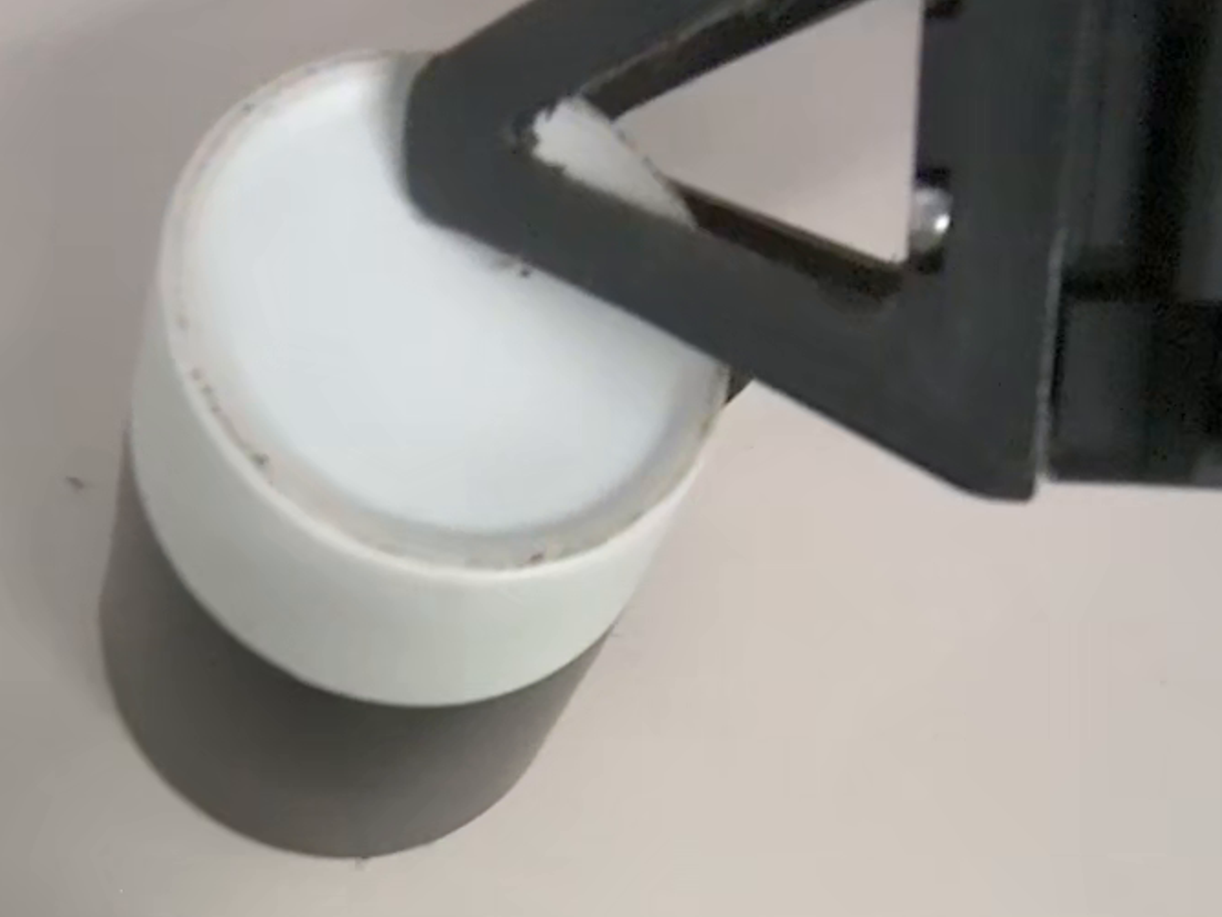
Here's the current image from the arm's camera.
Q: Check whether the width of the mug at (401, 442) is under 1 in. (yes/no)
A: no
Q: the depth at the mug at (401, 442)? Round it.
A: about 14 cm
